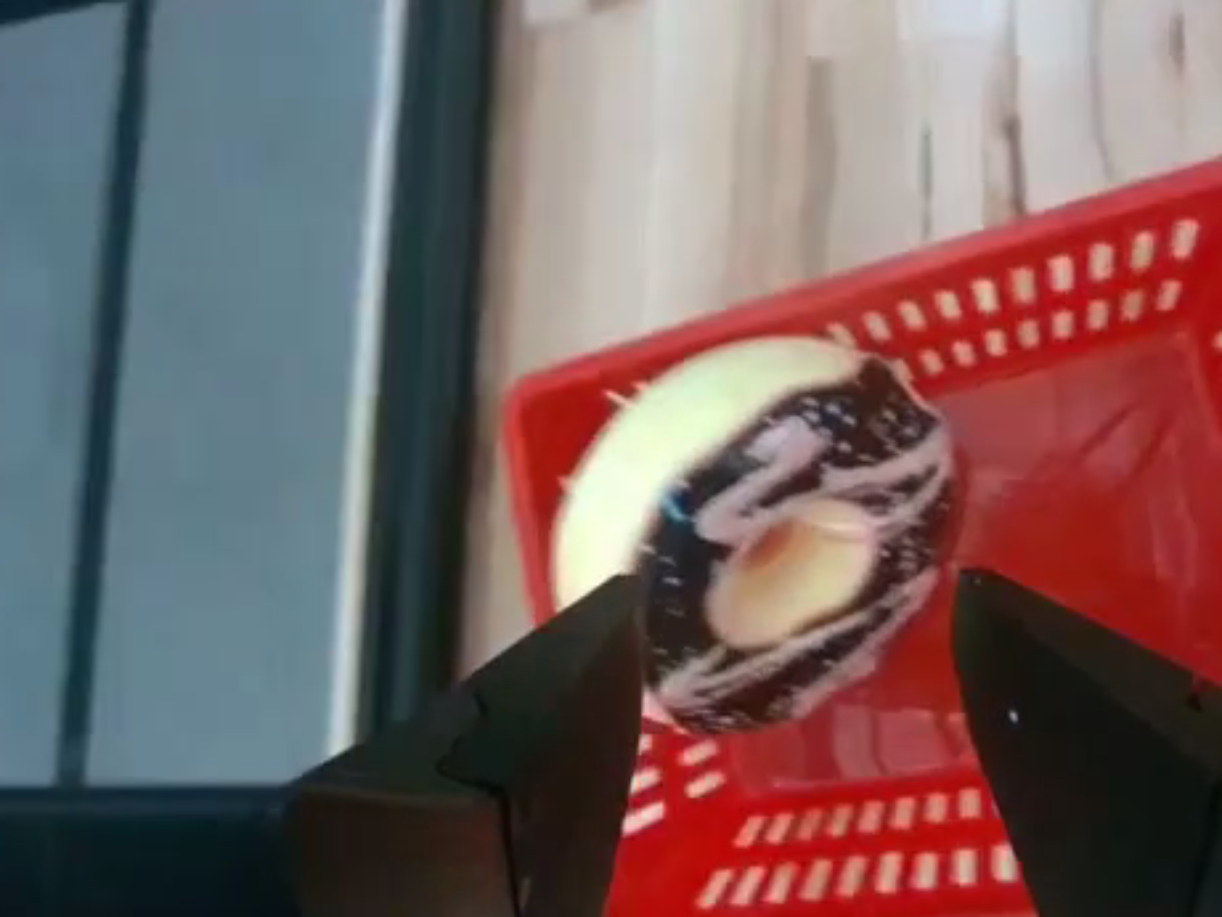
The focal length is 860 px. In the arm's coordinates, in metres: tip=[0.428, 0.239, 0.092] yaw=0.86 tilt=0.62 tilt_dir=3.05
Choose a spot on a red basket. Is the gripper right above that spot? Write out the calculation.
Red basket: at (1146, 340)
Where the gripper would land: (920, 597)
Error right in the picture ~ 0.047 m
Error up in the picture ~ 0.055 m
Picture right, in the arm's axes = (cos(yaw), sin(yaw)) = (cos(0.86), sin(0.86)) = (0.652, 0.758)
Picture up, in the arm's axes = (-sin(yaw), cos(yaw)) = (-0.758, 0.652)
Move = error right * picture right + error up * picture up = 0.047 * (0.652, 0.758) + 0.055 * (-0.758, 0.652) = (-0.011, 0.071) m
Goal = tip + move = (0.428, 0.239) + (-0.011, 0.071) = (0.417, 0.310) m
Distance to move = sqrt((-0.011)**2 + 0.071**2) = 0.072 m
Lined up (within 0.02 m)? 0.072 >= 0.02, so no
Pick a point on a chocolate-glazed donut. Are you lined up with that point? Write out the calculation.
Chocolate-glazed donut: at (846, 446)
Where the gripper would land: (920, 597)
Error right in the picture ~ -0.006 m
Error up in the picture ~ 0.027 m
Picture right, in the arm's axes = (cos(yaw), sin(yaw)) = (cos(0.86), sin(0.86)) = (0.652, 0.758)
Picture up, in the arm's axes = (-sin(yaw), cos(yaw)) = (-0.758, 0.652)
Move = error right * picture right + error up * picture up = -0.006 * (0.652, 0.758) + 0.027 * (-0.758, 0.652) = (-0.024, 0.013) m
Goal = tip + move = (0.428, 0.239) + (-0.024, 0.013) = (0.404, 0.252) m
Distance to move = sqrt((-0.024)**2 + 0.013**2) = 0.027 m
Lined up (within 0.02 m)? 0.027 >= 0.02, so no
